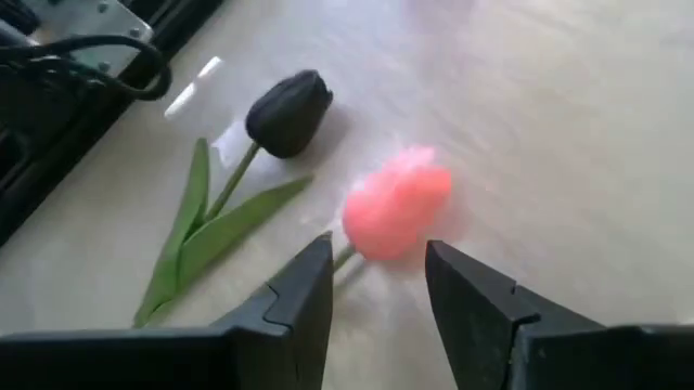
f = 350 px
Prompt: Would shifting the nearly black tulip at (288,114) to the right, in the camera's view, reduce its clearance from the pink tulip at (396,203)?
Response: yes

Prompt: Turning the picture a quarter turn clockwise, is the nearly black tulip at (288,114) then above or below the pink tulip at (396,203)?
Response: above

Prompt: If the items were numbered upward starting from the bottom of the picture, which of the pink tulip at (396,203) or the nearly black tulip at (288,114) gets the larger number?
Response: the nearly black tulip

